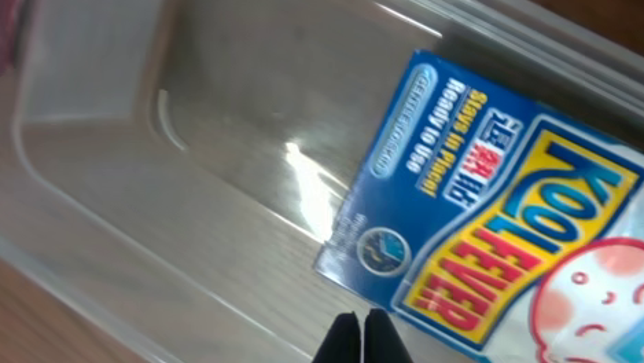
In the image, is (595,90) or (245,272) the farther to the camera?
(245,272)

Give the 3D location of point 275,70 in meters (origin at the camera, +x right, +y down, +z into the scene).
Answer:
(-0.021, -0.052, 0.212)

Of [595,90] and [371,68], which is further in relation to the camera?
[371,68]

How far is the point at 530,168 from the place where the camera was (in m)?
0.153

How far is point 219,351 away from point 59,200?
13.2cm

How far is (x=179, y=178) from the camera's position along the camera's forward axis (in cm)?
24.6

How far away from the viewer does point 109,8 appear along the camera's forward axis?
7.84 inches

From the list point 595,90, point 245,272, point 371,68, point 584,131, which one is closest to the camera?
point 584,131

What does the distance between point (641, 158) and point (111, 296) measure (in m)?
0.288

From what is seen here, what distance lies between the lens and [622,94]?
6.41 inches

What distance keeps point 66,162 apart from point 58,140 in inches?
0.52

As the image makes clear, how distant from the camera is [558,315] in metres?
0.164

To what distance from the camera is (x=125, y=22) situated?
0.211m

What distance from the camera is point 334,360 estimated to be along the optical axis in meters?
0.070

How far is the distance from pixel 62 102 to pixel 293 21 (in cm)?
10.7

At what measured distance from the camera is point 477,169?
0.526 ft

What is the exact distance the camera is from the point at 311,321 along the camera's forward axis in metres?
0.239

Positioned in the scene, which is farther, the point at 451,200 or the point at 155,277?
the point at 155,277

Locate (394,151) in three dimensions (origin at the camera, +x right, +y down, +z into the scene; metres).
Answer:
(0.028, -0.011, 0.169)

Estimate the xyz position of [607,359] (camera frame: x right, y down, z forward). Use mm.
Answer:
(110, 69, 162)

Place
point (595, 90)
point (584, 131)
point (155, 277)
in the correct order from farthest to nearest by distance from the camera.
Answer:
point (155, 277) → point (595, 90) → point (584, 131)

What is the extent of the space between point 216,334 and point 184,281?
0.119ft

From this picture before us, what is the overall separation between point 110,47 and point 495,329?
8.17 inches
